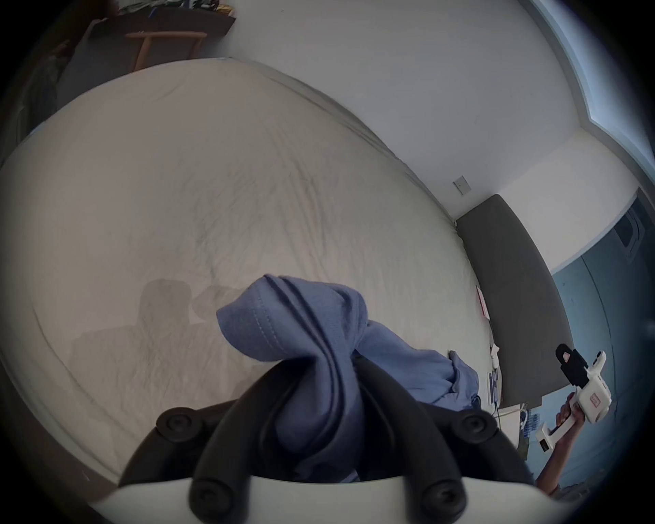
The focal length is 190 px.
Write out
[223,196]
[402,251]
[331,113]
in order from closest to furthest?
[223,196], [402,251], [331,113]

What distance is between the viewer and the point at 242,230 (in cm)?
22.1

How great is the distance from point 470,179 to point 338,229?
151.4 cm

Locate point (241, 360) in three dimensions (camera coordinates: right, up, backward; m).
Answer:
(-0.079, -0.089, -0.152)

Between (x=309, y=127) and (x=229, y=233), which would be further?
(x=309, y=127)

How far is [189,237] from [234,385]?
156 mm

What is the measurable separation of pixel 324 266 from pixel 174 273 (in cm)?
19.4

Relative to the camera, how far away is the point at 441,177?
122.9cm

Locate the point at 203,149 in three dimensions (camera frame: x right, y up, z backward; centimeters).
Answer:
(-19.5, 17.8, -23.0)

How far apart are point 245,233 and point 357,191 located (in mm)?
332

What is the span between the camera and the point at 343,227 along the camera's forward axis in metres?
0.352

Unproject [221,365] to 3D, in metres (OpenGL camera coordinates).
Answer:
(-0.096, -0.093, -0.143)

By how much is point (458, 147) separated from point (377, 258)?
132.0 cm

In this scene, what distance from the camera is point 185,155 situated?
0.206 meters

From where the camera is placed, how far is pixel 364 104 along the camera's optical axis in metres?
0.921

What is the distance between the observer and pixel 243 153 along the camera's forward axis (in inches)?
11.01

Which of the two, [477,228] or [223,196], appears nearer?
[223,196]

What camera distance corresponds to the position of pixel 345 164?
50.6 centimetres

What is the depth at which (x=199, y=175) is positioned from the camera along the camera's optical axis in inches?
8.27

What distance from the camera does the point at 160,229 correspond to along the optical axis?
6.11 inches

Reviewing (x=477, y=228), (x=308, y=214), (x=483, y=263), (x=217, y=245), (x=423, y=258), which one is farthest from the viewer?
(x=477, y=228)

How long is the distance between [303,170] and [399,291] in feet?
1.028
